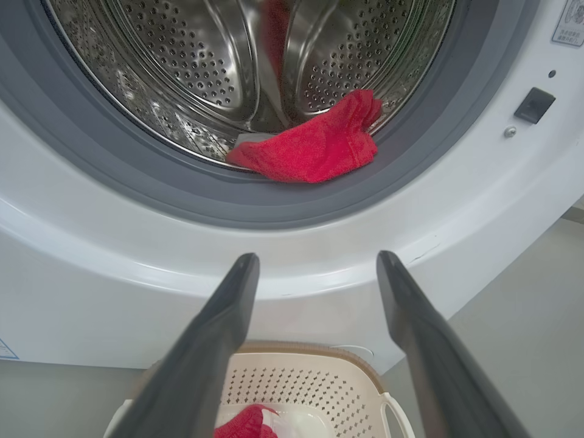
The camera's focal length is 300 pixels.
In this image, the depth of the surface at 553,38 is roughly 15.7 centimetres.
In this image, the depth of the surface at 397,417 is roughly 31.2 centimetres.
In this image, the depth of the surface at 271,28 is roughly 44.4 centimetres.
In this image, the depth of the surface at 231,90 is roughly 50.9 centimetres.
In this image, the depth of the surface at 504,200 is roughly 22.8 centimetres.
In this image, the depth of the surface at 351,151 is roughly 24.9 centimetres.
